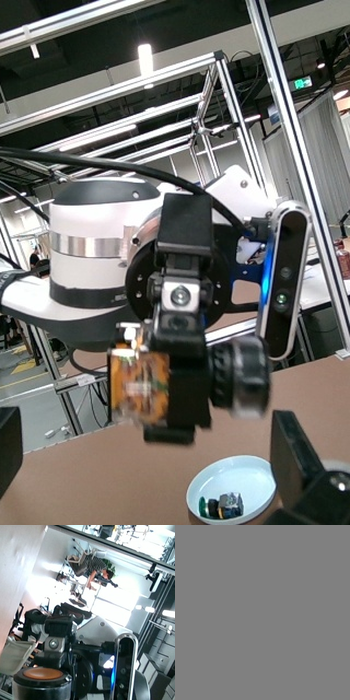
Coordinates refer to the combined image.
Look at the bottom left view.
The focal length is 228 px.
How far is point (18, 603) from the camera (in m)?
1.506
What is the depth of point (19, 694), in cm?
13.7
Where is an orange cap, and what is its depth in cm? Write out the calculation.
Pixel: (41, 674)
Edge pixels: (24, 671), (61, 676)
Span in the image = sqrt((61 - 24)^2 + (676 - 671)^2) = 37 px
Actual span ≈ 2.5 cm
Depth = focal length * actual span / span in the image = 228 * 2.5 / 37 = 15.4 cm
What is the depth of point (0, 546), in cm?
98.1
